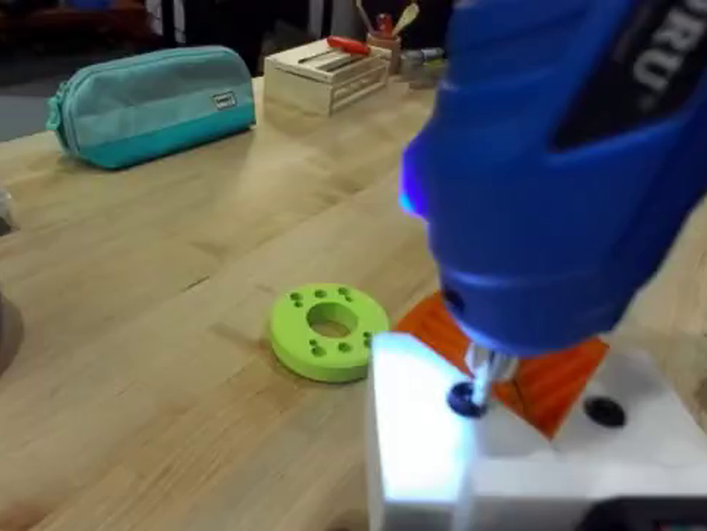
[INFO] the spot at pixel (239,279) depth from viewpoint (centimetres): 44.0
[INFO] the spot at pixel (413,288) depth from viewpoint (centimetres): 46.1
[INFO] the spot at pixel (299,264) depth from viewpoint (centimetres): 46.7
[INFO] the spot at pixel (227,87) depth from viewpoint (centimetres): 62.4
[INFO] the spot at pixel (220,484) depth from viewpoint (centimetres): 29.8
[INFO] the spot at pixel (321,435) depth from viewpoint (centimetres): 33.2
